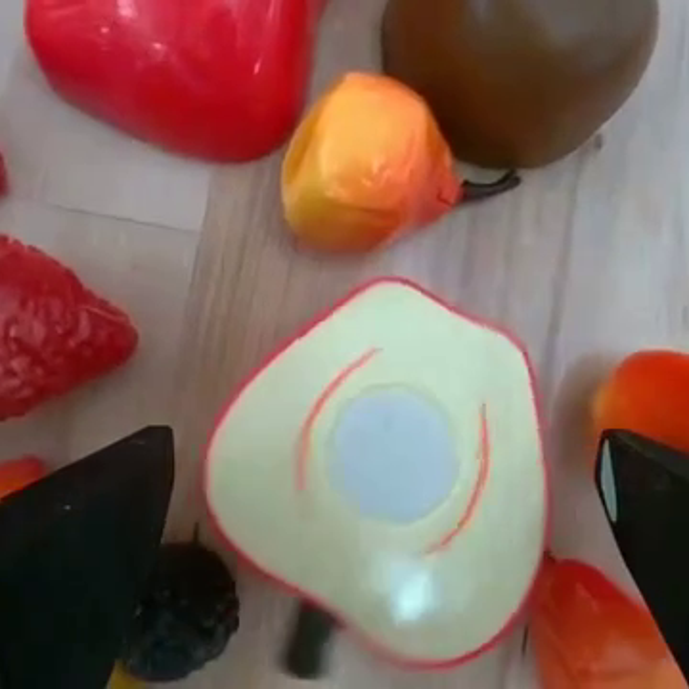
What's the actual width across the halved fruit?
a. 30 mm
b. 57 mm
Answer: b
